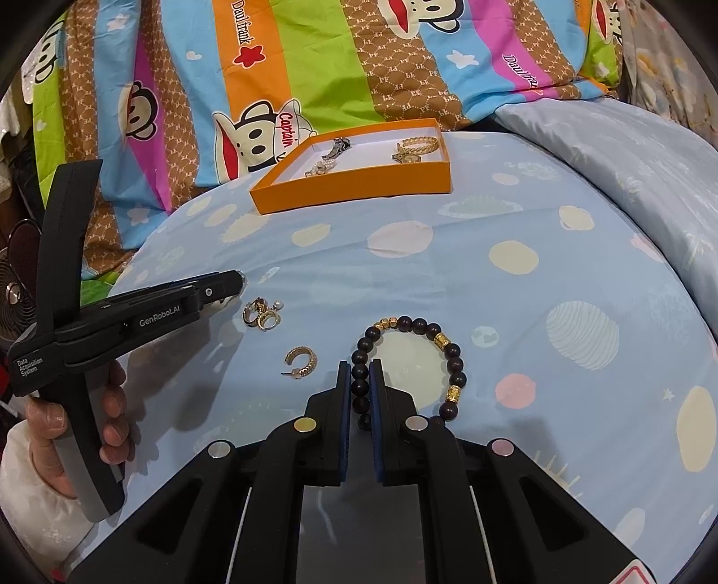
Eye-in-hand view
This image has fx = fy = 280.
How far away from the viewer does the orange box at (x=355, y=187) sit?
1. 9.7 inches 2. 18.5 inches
1. 9.7 inches
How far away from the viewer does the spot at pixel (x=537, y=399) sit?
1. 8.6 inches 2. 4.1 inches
2. 4.1 inches
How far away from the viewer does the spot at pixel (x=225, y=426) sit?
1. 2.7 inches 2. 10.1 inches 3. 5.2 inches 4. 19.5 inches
3. 5.2 inches
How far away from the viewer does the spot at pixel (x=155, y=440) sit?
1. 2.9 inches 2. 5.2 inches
2. 5.2 inches
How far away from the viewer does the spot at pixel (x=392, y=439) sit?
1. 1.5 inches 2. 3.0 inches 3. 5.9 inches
2. 3.0 inches
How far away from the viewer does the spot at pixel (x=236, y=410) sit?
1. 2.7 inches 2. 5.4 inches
2. 5.4 inches
